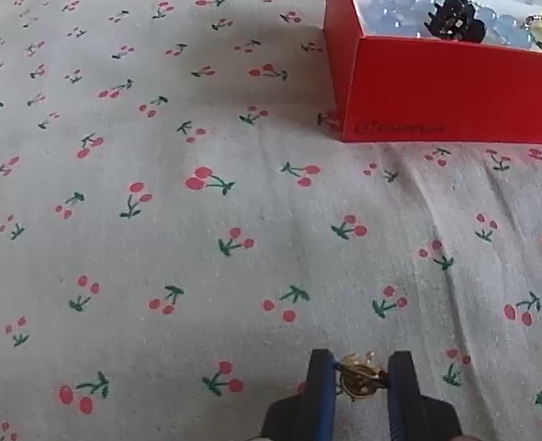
The spot at (325, 346) is at a depth of 13.4 cm.
Relative to the camera, the spot at (94, 170) sits at a depth of 17.7 cm.
In camera coordinates, the spot at (447, 13) has a depth of 16.8 cm.
Comparing the spot at (397, 341) with the spot at (319, 66), the object at greater depth is the spot at (319, 66).
The segment joining the spot at (116, 306) and the spot at (437, 319) has a length of 11.0 cm.
The actual distance between the spot at (94, 170) and the spot at (447, 13) is close to 16.5 cm.
The z-distance from the camera to the spot at (116, 306) is 14.3 cm.
The camera sees the spot at (437, 319) at a depth of 13.7 cm.
